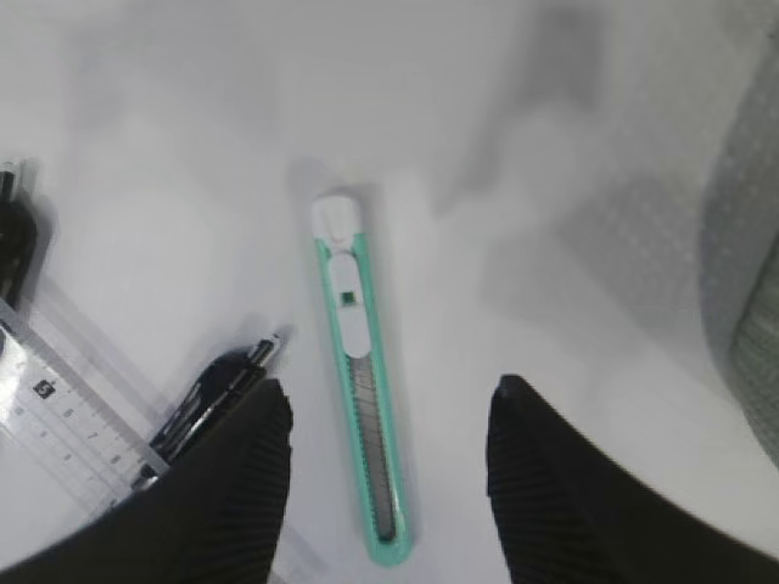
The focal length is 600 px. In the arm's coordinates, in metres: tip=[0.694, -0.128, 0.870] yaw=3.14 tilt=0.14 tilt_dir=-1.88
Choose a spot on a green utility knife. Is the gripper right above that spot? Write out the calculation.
Green utility knife: pixel (342, 248)
Spot straight below the gripper: (373, 289)
Gap right in the picture: about -0.009 m
Gap up in the picture: about 0.014 m
Picture right, in the arm's axes = (cos(yaw), sin(yaw)) = (cos(3.14), sin(3.14)) = (-1.000, 0.002)
Picture up, in the arm's axes = (-sin(yaw), cos(yaw)) = (-0.002, -1.000)
Move = gap right * picture right + gap up * picture up = -0.009 * (-1.000, 0.002) + 0.014 * (-0.002, -1.000) = (0.009, -0.014) m
Goal = tip + move = (0.694, -0.128) + (0.009, -0.014) = (0.703, -0.142) m
Distance to move = sqrt(0.009^2 + (-0.014)^2) = 0.017 m
Lined up (within 0.02 m)? 0.017 < 0.02, so yes
